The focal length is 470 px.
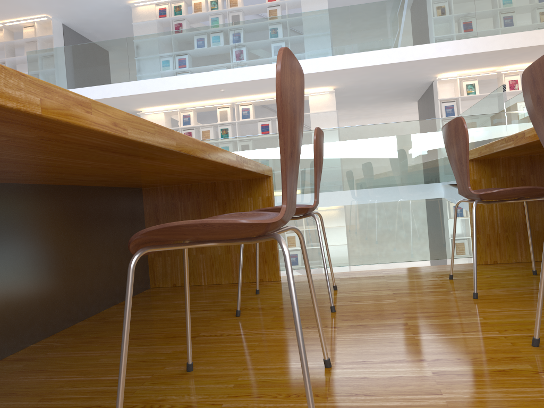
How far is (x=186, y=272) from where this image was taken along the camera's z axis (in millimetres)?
1180

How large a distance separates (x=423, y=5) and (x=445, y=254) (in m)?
5.70

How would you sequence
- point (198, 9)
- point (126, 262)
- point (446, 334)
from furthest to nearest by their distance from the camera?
point (198, 9) → point (126, 262) → point (446, 334)

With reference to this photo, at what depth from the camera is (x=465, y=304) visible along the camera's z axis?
1687 mm

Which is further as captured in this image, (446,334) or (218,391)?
(446,334)

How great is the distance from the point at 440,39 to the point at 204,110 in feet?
14.2

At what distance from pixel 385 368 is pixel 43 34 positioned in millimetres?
10327

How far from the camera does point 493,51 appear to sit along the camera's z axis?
22.5ft

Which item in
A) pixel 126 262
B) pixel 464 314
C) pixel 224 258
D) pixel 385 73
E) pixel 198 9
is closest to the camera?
pixel 464 314

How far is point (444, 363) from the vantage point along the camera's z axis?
114 centimetres

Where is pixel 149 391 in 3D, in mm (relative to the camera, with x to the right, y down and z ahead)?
(-291, 444, 1113)

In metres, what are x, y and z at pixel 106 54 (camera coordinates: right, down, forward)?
(-2.75, -2.48, 7.84)

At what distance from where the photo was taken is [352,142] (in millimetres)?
2589

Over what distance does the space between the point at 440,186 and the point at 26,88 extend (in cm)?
233

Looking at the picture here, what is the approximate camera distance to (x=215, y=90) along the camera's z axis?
783cm

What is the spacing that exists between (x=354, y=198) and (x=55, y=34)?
345 inches

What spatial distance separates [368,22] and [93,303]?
6474 millimetres

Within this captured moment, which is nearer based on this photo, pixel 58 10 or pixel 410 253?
pixel 410 253

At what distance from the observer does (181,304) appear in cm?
210

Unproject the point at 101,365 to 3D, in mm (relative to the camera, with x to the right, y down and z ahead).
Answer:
(-486, 459, 1340)

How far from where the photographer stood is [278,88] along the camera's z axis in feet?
2.58

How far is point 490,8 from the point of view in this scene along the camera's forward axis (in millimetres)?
6913

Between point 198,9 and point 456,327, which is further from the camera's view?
point 198,9
